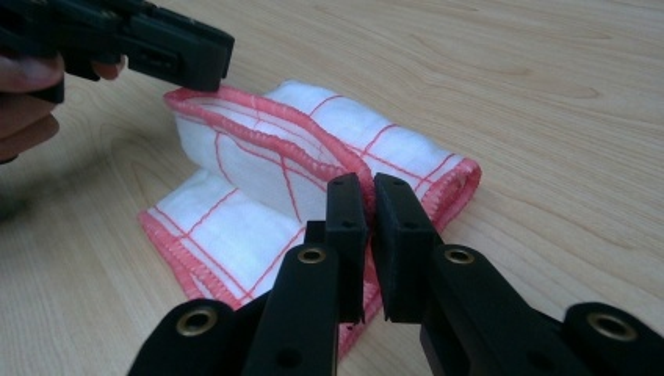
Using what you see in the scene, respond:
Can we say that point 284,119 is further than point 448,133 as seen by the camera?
No

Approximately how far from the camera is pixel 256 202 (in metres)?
0.185

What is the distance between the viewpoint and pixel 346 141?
0.173m

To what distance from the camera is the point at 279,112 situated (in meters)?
0.163

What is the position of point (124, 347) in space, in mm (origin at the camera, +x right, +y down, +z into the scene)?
(-96, 74, 156)

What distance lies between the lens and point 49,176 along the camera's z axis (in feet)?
0.803

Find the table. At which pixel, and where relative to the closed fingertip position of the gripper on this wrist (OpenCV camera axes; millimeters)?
(548, 94), offset (127, -64, 98)

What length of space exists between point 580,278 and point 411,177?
0.083 m

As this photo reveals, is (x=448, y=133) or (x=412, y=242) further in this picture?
(x=448, y=133)

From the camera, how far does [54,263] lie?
193 millimetres

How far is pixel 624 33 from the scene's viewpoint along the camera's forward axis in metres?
0.234

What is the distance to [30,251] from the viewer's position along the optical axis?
202 millimetres

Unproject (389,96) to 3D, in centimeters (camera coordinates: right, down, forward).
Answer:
(4.0, -6.3, 23.5)

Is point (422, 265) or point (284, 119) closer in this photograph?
point (422, 265)

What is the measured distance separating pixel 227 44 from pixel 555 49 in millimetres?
221

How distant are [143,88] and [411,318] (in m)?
0.310

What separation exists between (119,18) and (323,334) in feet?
0.520

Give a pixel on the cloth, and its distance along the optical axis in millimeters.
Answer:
[259,196], 181 millimeters

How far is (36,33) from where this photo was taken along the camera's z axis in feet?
0.449
